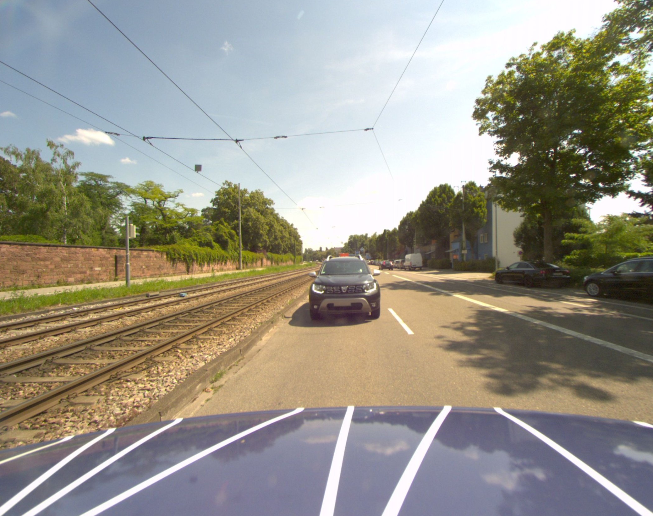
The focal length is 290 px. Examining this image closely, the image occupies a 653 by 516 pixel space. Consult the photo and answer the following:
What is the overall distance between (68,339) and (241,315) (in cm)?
364

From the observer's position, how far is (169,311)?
9.99 metres

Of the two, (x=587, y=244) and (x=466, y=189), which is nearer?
(x=587, y=244)

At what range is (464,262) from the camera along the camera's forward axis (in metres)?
33.9

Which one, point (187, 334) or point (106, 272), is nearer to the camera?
point (187, 334)

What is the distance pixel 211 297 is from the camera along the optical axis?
13363mm

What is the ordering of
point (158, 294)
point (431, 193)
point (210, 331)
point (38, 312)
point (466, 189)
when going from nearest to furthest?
point (210, 331) < point (38, 312) < point (158, 294) < point (466, 189) < point (431, 193)

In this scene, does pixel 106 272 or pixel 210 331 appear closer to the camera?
pixel 210 331

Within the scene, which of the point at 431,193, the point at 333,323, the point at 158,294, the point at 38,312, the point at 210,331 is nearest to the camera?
the point at 210,331

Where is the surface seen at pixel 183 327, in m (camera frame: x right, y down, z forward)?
(-3.62, 1.80, 7.75)

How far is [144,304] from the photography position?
1145 cm

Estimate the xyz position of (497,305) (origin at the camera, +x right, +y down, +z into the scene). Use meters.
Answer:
(5.81, 1.60, 9.13)

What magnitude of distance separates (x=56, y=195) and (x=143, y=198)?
20.5 metres

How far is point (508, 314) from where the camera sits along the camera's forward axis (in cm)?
749

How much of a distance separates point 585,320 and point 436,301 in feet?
14.4

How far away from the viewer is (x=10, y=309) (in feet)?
28.5

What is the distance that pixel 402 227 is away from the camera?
6572 cm

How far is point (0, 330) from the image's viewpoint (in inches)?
301

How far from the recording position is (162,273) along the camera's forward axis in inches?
916

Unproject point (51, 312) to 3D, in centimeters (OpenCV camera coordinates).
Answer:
(-802, 161, 919)

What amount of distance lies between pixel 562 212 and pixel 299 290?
72.4 feet

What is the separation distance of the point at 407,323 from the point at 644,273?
10.7 meters

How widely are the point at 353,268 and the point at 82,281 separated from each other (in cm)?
1611
